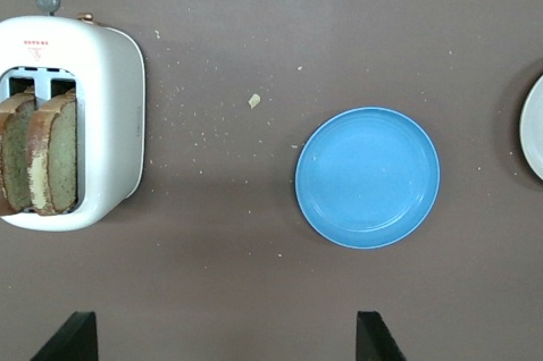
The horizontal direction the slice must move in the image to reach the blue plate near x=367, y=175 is right.
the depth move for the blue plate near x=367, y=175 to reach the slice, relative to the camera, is closer
